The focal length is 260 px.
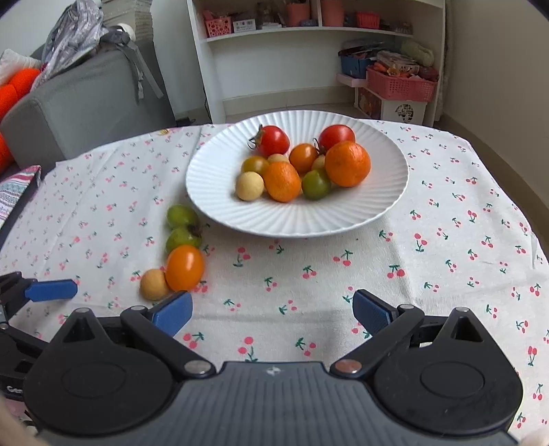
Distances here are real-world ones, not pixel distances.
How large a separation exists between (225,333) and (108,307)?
11.3 centimetres

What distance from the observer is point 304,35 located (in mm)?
966

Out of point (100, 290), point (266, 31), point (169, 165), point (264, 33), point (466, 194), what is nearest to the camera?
point (100, 290)

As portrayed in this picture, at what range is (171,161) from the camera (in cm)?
32.2

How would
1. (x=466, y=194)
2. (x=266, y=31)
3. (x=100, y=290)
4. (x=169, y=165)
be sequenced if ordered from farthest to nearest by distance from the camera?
(x=266, y=31)
(x=169, y=165)
(x=466, y=194)
(x=100, y=290)

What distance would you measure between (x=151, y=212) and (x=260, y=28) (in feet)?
3.382

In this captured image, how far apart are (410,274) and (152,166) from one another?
34.0 cm

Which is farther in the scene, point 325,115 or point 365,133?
point 325,115

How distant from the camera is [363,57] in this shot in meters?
0.895

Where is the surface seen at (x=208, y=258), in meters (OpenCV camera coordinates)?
(-0.054, 0.021, 0.213)

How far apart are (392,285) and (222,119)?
1.152 m

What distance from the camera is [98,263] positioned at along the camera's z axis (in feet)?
0.722

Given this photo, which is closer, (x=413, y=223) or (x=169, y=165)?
(x=413, y=223)

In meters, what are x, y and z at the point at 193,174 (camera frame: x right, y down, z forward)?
(-0.076, -0.057, 0.233)

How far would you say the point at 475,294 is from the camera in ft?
0.497

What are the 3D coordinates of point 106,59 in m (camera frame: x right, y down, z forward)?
(-0.485, -0.507, 0.494)

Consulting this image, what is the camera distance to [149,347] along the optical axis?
64 mm

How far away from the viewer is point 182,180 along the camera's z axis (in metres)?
0.292

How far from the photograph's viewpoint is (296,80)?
115.6cm

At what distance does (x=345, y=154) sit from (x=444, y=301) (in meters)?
0.144

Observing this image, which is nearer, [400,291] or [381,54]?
[400,291]

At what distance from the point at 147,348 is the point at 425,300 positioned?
17.8 centimetres

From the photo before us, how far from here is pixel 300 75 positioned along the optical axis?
1136 mm
